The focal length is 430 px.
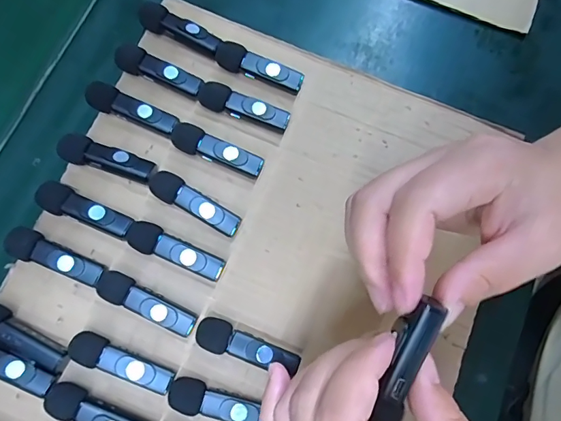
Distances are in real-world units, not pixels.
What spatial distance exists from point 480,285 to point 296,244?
0.444ft

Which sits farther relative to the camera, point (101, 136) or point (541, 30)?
point (541, 30)

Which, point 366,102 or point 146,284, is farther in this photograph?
point 366,102

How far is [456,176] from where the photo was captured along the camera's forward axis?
17.0 centimetres

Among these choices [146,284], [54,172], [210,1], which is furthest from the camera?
[210,1]

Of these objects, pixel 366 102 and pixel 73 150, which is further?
pixel 366 102

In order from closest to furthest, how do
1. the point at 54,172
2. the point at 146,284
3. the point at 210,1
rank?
1. the point at 146,284
2. the point at 54,172
3. the point at 210,1

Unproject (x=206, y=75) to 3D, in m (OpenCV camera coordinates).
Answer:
(-0.056, -0.101, 0.324)

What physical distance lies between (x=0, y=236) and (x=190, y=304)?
0.146 metres

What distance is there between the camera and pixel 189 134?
0.975 feet

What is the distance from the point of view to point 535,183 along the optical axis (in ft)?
0.567

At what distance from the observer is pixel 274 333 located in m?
0.279

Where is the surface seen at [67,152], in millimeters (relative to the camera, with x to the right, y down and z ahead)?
(-142, -38, 287)

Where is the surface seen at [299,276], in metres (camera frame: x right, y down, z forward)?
(0.013, 0.044, 0.288)

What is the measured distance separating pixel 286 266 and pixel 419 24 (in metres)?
0.239

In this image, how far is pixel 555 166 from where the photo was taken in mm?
188

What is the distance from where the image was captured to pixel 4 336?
254 mm

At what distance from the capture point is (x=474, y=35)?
36.4cm

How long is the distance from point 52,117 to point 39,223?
0.091 m

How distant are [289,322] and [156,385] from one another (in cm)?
9.0

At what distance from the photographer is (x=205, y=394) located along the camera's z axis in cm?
25.6

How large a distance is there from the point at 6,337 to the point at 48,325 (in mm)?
24

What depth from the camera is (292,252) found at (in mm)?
291
